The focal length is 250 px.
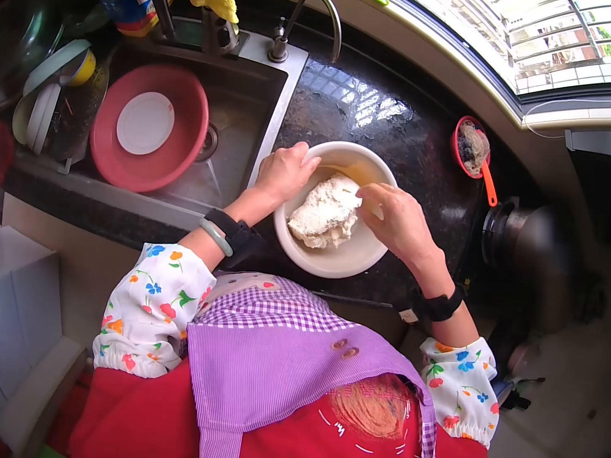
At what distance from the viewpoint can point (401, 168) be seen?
1.827 ft

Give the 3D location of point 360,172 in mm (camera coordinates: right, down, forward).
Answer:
(106, -109, 466)

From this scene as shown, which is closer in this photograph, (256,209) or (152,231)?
(256,209)

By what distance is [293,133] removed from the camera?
47.5cm

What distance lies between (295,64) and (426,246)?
440mm

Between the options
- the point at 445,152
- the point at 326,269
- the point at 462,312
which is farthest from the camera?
the point at 445,152

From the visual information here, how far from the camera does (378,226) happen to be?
0.327 metres

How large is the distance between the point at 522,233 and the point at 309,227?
2.077ft

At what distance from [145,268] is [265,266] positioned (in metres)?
0.316

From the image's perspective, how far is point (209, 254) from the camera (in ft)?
0.969

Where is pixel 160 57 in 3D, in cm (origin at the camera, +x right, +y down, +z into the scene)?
(-32.6, -38.5, 39.7)

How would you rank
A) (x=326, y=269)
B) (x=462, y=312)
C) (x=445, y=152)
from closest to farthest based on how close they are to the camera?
(x=462, y=312)
(x=326, y=269)
(x=445, y=152)

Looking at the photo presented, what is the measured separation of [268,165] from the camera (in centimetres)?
36.7

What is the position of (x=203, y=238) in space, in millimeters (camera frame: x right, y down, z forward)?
(-127, 12, 297)

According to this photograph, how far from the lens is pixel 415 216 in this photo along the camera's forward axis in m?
0.294

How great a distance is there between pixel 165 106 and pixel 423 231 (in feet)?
2.169

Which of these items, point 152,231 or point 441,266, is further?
point 152,231

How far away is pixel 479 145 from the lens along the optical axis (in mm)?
511

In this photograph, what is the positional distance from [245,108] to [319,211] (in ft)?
1.370

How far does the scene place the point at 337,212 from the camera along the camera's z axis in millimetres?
440

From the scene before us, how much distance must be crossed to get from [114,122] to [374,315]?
34.04 inches

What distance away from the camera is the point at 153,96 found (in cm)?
51.5

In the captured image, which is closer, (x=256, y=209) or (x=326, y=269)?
(x=256, y=209)
